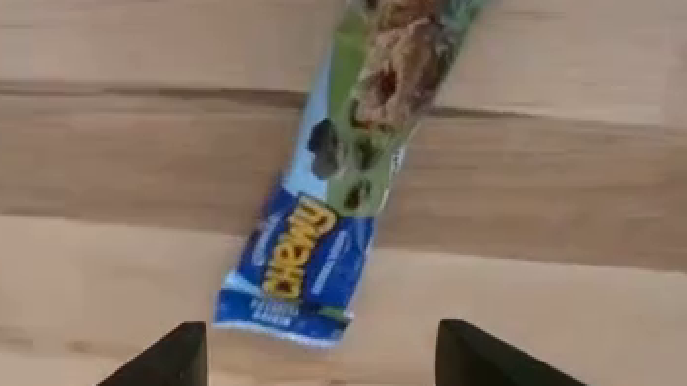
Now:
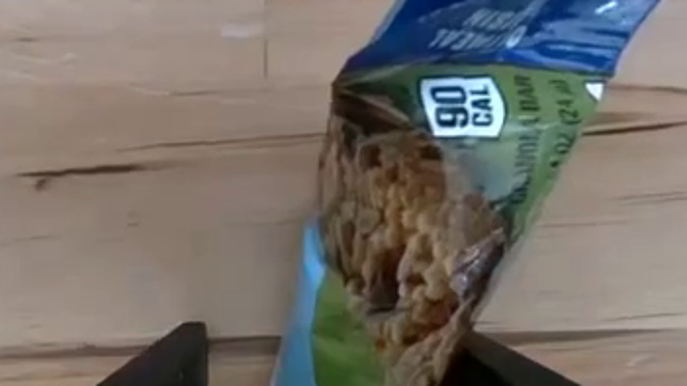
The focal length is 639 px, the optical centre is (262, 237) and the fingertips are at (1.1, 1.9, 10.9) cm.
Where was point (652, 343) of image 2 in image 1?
[531, 126]
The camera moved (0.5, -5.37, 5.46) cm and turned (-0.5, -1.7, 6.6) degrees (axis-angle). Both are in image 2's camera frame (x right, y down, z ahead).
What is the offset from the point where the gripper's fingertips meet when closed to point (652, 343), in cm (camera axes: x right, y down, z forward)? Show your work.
In image 1: (531, 126)
Lens distortion: small
With the camera's turn undone = (531, 126) rotated by (0.5, 1.7, -6.6) degrees = (539, 87)
Shift in y = 87 − 343 = -256 px
Pixels from centre = 87 − 237 = -150 px
Depth = (focal length × move down − pixels from centre × move ahead) / shift = (639 × (-5.37) − (-150) × 5.46) / (-256) = (-3431.43 − (-819)) / (-256) = -2612.43 / (-256) = 10.2 cm
Right of the camera = (x − centre x) × depth / focal length = (652 − 262) × 10.2 / 639 = 6.2 cm
Down from the camera = (y − centre y) × depth / focal length = (343 − 237) × 10.2 / 639 = 1.7 cm
Offset = (right, down, depth) − fingertips = (6.2, 1.7, 10.2) − (1.1, 1.9, 10.9) = (5.1, -0.2, -0.7) cm
Would the fingertips close on that exact spot? no
